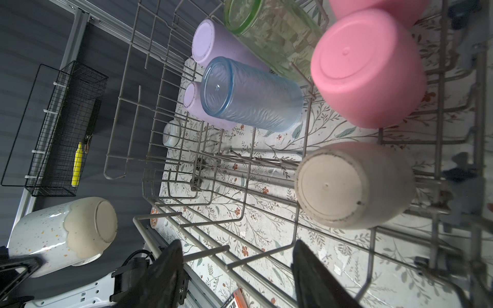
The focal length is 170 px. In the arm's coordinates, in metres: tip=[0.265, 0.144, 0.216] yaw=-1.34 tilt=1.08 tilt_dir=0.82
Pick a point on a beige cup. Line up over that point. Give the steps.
Beige cup: at (352, 183)
Where the gripper would land: (348, 229)
Offset right in the image ≈ 0.049 m
Offset up in the image ≈ 0.033 m
Image right, in the arm's axes = (cos(yaw), sin(yaw)) = (cos(-1.34), sin(-1.34)) = (0.229, -0.973)
Image up, in the arm's axes = (-sin(yaw), cos(yaw)) = (0.973, 0.229)
Move = offset right × image right + offset up × image up = 0.049 × (0.229, -0.973) + 0.033 × (0.973, 0.229) = (0.043, -0.040) m
New position = tip + move = (0.265, 0.144) + (0.043, -0.040) = (0.308, 0.104) m
Length of the move = √(0.043² + (-0.040)²) = 0.059 m
Lined up before moving (within 0.02 m)? 0.059 ≥ 0.02, so no
